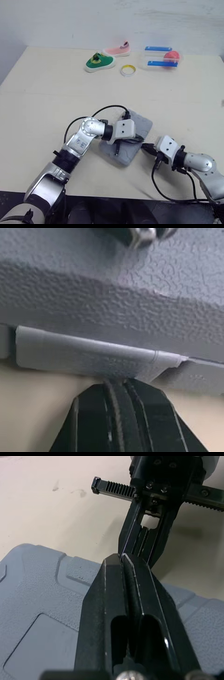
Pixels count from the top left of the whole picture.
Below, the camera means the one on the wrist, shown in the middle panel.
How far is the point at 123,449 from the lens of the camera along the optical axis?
2.49 inches

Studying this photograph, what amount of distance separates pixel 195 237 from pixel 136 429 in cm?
4.2

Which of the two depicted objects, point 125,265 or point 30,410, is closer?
point 125,265

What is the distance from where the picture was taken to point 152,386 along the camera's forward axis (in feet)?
0.288

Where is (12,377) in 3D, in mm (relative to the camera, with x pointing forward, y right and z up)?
(97, -27, -10)

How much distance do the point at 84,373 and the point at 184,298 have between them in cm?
3.6

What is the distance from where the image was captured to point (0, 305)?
7.2cm

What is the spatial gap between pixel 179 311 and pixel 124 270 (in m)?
0.014

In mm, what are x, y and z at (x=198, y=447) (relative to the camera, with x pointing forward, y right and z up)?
(69, 17, -21)

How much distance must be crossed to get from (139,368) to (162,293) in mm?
24

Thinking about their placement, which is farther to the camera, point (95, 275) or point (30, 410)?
point (30, 410)

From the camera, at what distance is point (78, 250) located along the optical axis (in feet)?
0.225

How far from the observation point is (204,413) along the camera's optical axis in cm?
10.8

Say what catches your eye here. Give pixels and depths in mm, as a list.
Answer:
- small grey latch [94,356]: 83 mm

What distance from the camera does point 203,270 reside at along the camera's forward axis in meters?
0.073

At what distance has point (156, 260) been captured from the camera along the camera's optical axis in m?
0.072

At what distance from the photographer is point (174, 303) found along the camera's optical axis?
0.232ft
